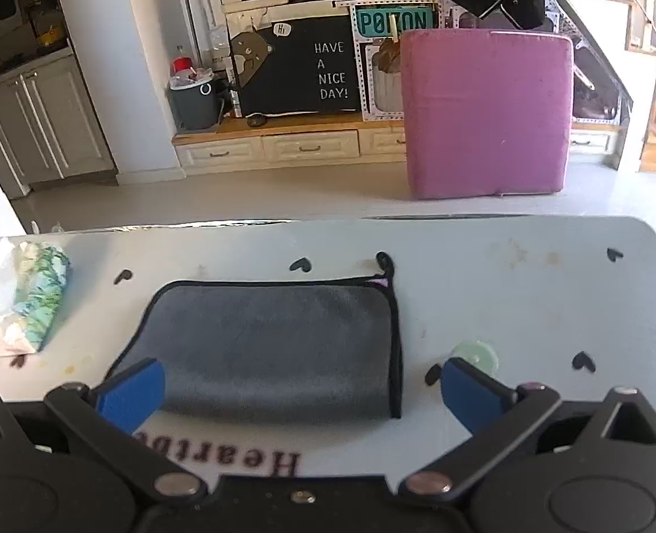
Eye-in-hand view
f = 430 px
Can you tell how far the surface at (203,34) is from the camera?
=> It's about 212.4 cm away.
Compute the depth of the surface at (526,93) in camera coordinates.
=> Around 153.8 cm.
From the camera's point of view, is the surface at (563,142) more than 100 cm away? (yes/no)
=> Yes.
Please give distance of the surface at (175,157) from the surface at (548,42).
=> About 193.6 cm, straight-line.
